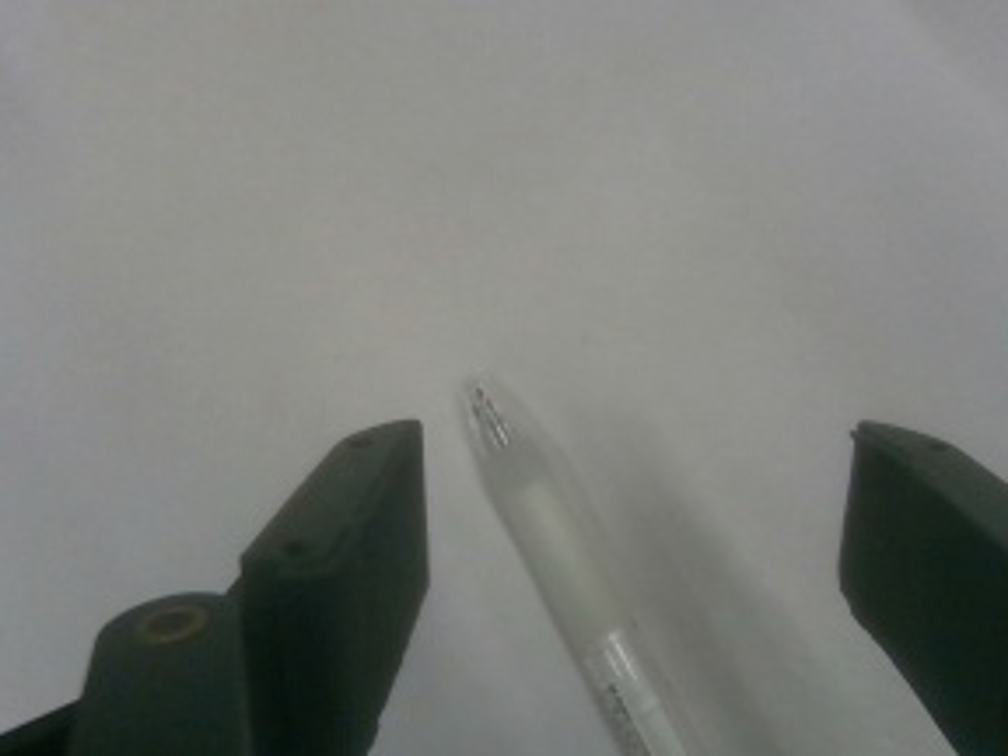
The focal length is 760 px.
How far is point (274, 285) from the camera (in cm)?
15.9
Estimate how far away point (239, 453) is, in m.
0.152
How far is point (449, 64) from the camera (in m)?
0.169
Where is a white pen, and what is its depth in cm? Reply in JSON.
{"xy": [544, 509], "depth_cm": 14.8}
